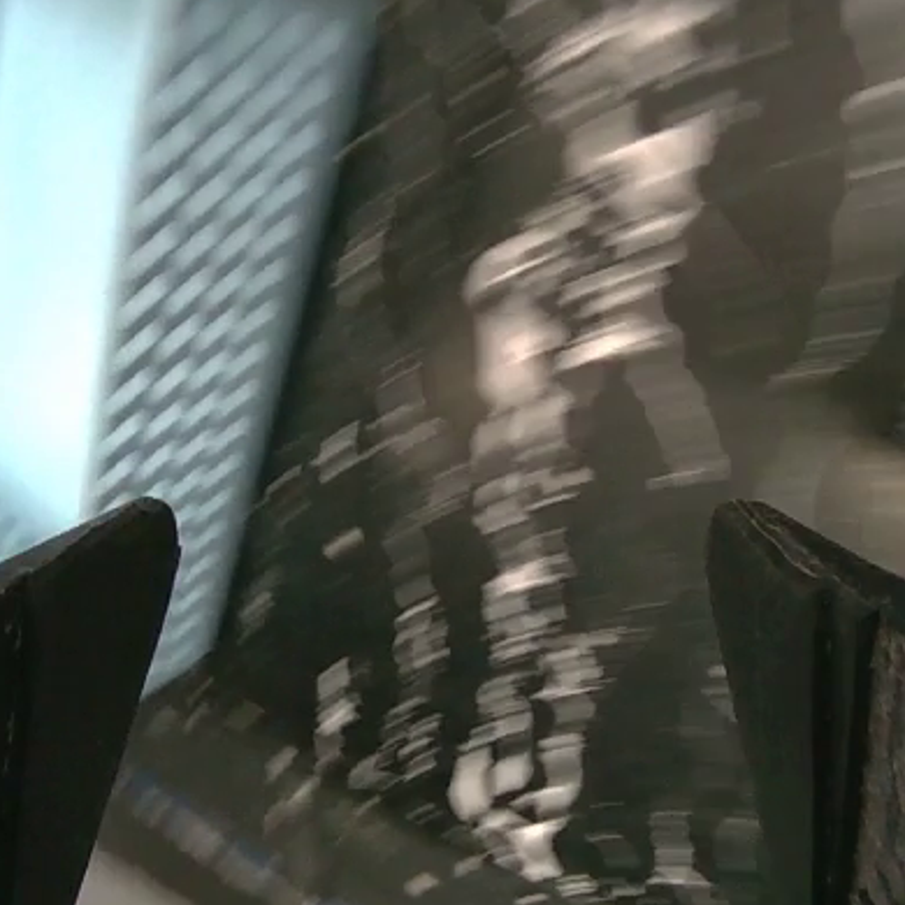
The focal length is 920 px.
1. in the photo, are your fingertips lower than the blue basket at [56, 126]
Yes.
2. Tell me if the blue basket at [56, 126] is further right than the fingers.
No.
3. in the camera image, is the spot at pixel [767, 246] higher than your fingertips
Yes.
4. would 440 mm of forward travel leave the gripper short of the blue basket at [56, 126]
No.
